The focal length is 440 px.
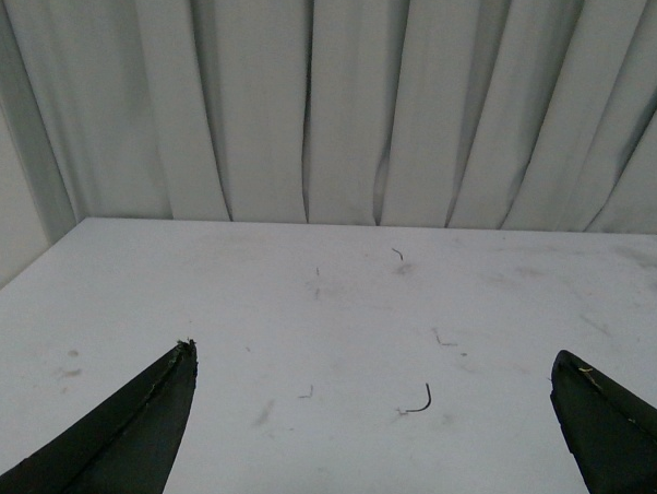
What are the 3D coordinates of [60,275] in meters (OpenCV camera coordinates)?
(-0.352, 0.038, 0.569)

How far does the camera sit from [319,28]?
0.528 m

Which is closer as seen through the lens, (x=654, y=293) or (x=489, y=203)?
(x=654, y=293)

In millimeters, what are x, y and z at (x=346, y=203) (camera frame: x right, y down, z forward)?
(28, -67, 684)

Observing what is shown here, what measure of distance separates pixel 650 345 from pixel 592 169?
26.6cm

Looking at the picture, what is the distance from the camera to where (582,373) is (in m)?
0.089

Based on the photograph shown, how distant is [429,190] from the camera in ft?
2.165

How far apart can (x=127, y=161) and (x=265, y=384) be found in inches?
16.48

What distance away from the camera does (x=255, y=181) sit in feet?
2.162

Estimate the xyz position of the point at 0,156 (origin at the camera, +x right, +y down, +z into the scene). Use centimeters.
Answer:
(-39.9, -11.0, 52.8)

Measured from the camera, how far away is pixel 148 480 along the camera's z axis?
0.079 metres

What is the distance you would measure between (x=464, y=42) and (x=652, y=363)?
42.1cm

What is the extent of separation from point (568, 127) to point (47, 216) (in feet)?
2.401

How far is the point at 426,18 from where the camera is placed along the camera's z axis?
1.689ft

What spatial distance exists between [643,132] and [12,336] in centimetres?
83.3

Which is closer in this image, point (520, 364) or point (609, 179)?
point (520, 364)

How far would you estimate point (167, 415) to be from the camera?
0.084 metres

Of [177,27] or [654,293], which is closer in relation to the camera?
[177,27]

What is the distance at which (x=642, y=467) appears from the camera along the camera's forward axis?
74mm

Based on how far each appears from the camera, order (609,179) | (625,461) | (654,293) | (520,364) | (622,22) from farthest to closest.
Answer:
(609,179) > (654,293) > (622,22) > (520,364) > (625,461)

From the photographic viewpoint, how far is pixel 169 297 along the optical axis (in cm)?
53.5

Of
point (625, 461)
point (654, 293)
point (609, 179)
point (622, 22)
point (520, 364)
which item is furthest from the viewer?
point (609, 179)
